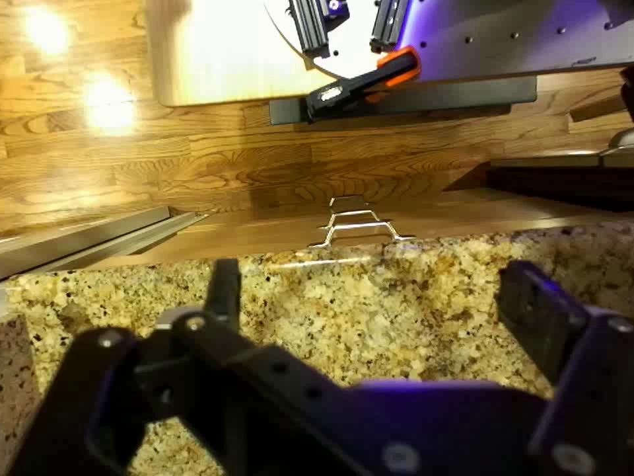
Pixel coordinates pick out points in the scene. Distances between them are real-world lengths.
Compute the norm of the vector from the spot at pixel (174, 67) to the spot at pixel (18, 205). 115.1 centimeters
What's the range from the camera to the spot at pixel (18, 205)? 141.1 centimeters
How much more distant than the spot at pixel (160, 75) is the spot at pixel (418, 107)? 80.8 centimeters
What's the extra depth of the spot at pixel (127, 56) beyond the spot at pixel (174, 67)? 81.2 centimeters
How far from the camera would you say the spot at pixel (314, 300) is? 48.0 centimeters
